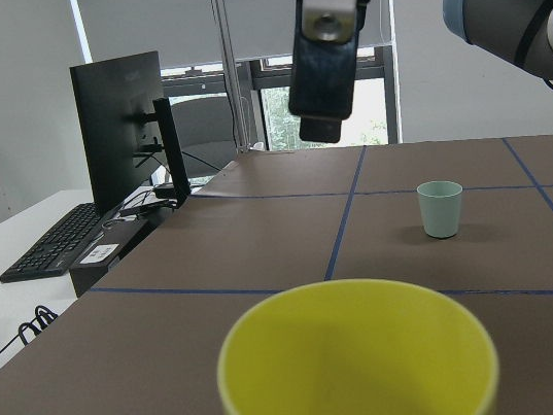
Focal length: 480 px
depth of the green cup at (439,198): 815 mm
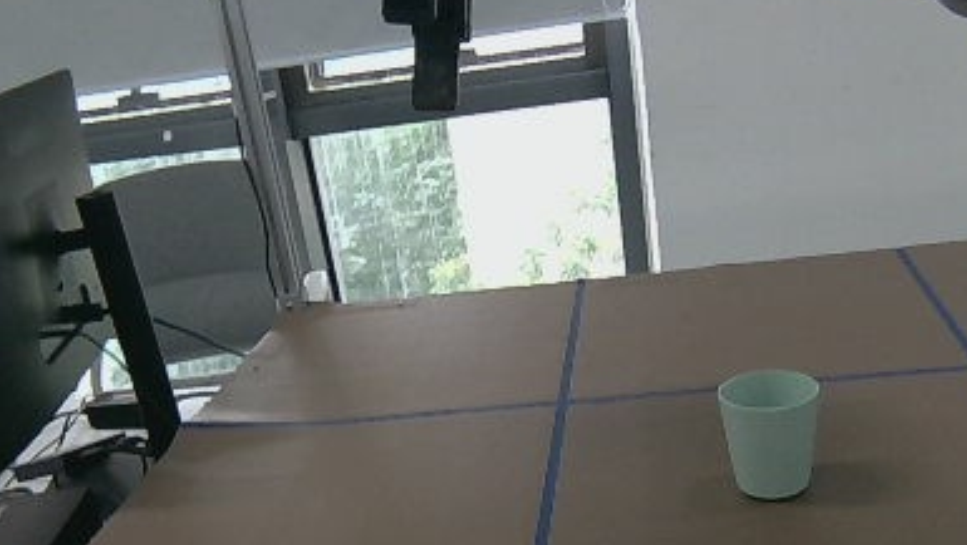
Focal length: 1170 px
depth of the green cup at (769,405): 943 mm
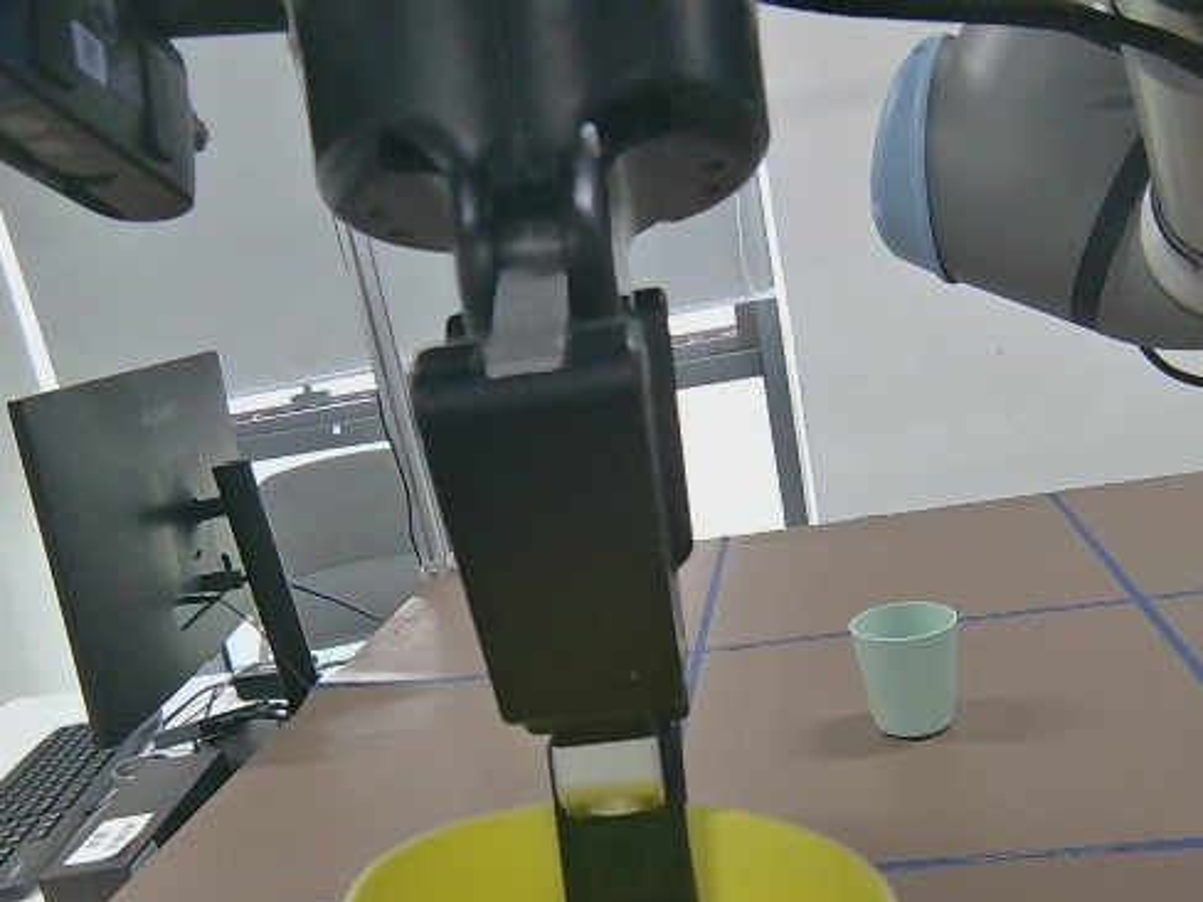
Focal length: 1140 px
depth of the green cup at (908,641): 818 mm
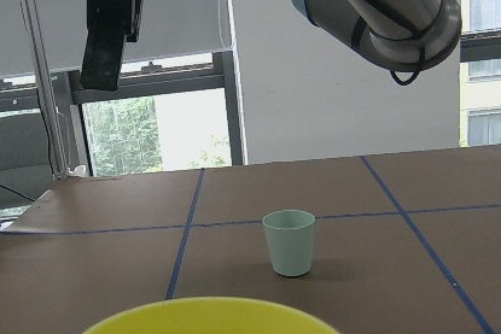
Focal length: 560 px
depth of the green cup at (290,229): 821 mm
